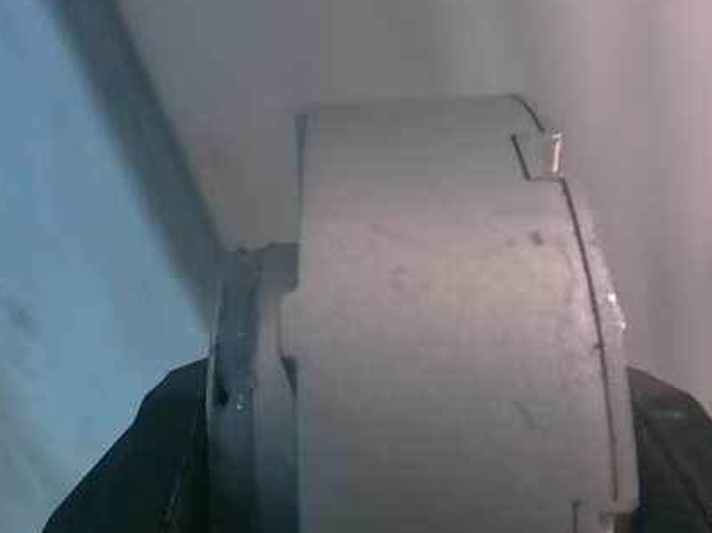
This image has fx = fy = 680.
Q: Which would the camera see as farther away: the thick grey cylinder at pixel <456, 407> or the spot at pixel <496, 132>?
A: the spot at pixel <496, 132>
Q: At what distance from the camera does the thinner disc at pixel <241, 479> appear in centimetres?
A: roughly 7.1 cm
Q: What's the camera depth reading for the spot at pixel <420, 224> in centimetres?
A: roughly 7.6 cm
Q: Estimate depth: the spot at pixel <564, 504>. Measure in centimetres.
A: roughly 6.3 cm
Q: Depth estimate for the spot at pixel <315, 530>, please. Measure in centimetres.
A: roughly 6.1 cm
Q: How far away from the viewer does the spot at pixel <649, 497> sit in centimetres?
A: roughly 7.0 cm
